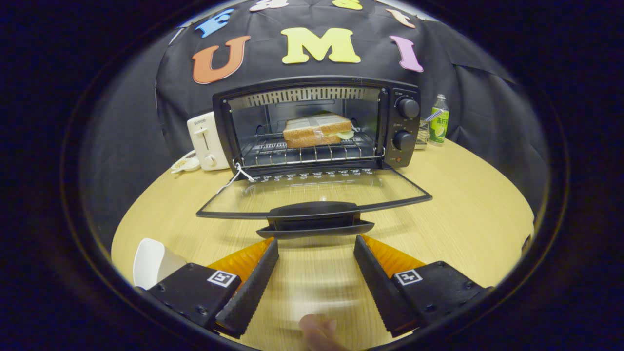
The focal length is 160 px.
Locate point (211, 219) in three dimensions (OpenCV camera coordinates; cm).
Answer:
(-15.3, 6.3, 19.2)

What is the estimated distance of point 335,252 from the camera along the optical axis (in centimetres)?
14.4

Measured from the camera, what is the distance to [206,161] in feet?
0.991

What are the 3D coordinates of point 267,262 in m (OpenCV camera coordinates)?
(-0.039, 0.074, 0.108)

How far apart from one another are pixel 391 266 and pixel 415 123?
22.9cm

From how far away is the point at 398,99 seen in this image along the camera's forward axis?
0.576 feet

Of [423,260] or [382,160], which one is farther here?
[382,160]

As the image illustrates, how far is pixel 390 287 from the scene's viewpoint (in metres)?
0.061

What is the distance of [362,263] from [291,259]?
0.070m

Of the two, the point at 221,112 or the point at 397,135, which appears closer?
the point at 221,112

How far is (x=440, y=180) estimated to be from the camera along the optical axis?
0.237 metres

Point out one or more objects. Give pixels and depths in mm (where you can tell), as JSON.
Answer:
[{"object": "white plate", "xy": [151, 263]}, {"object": "wire rack", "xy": [302, 153]}, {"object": "black toaster oven", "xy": [399, 121], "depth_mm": 198}, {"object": "door handle", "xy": [314, 219]}, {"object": "white pop-up toaster", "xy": [207, 141], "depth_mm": 273}, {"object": "round wooden table", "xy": [468, 219]}]

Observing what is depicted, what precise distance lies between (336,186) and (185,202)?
28.9 cm

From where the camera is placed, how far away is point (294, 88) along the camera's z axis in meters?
0.179

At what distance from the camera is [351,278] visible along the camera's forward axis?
11.5 centimetres

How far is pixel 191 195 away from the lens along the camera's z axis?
0.817ft

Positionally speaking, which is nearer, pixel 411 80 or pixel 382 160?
pixel 382 160

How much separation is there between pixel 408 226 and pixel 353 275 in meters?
0.094
